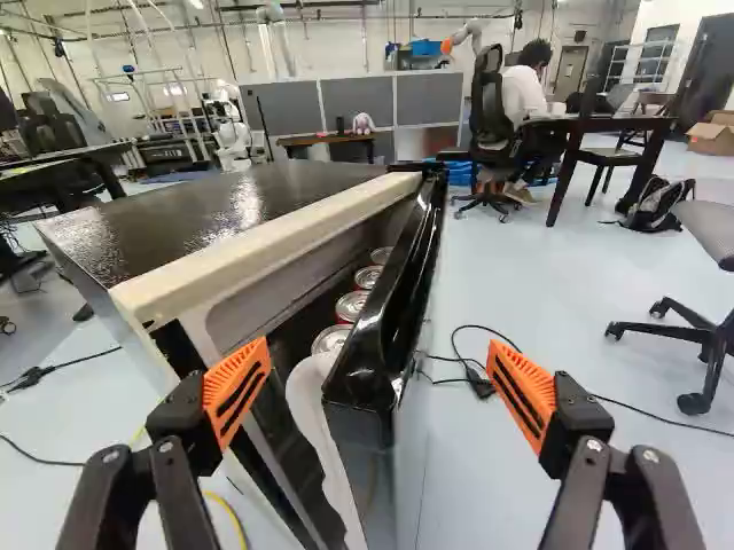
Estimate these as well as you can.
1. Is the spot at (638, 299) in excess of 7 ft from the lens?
Nope.
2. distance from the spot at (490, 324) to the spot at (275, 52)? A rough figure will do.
13 ft.
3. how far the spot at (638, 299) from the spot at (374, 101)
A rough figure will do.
11 ft.
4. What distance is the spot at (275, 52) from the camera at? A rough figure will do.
11 ft.
